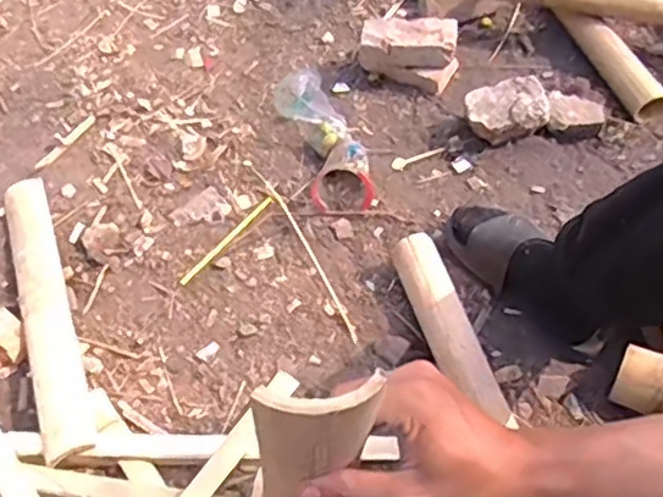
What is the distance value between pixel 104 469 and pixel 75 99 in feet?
2.388

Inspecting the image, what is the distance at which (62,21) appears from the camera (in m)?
1.502

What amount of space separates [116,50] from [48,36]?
169 mm

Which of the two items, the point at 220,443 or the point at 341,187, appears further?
the point at 341,187

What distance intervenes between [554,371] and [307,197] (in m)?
0.452

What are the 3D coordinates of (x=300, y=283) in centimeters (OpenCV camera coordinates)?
(-4.4, 5.0, 106.6)

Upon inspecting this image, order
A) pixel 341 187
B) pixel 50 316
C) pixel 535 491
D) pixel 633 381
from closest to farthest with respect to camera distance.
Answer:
pixel 535 491 → pixel 633 381 → pixel 50 316 → pixel 341 187

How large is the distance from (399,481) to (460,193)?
2.579 ft

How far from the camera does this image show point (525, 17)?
1360mm

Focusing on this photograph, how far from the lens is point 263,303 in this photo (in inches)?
41.46

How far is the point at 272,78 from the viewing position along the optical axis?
1.328m

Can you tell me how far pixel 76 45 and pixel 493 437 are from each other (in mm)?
1299

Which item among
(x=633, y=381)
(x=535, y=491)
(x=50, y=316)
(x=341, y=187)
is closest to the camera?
(x=535, y=491)

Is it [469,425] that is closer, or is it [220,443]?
[469,425]

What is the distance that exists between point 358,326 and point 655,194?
43.9cm

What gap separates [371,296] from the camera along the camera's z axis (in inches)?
40.91

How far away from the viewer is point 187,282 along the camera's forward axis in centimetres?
108.7

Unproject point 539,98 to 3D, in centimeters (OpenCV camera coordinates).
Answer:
(34.1, -24.7, 115.4)

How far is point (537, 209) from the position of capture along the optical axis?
1117 mm

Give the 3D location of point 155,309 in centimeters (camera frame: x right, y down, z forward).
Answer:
(-25.6, 8.7, 106.7)

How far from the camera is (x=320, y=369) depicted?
97.8 centimetres

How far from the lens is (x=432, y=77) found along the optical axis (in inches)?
49.77

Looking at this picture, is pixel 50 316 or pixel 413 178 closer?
pixel 50 316
